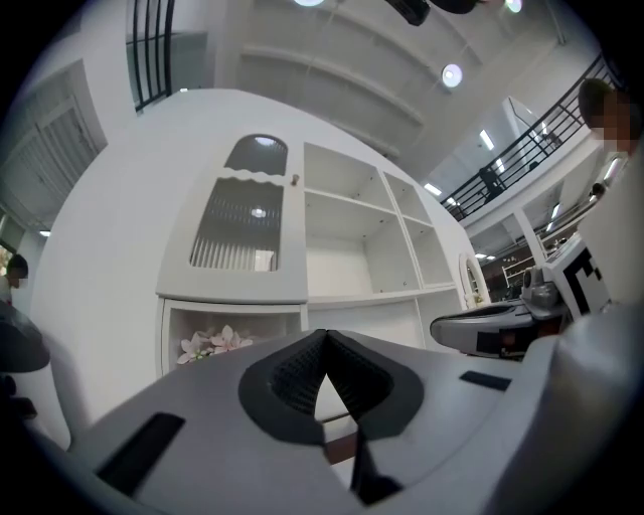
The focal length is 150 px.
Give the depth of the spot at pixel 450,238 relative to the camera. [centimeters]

132 cm

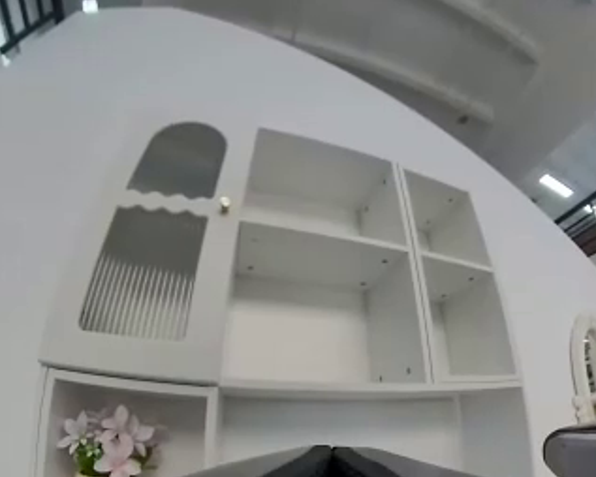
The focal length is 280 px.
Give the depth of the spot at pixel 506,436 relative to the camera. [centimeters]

48 cm

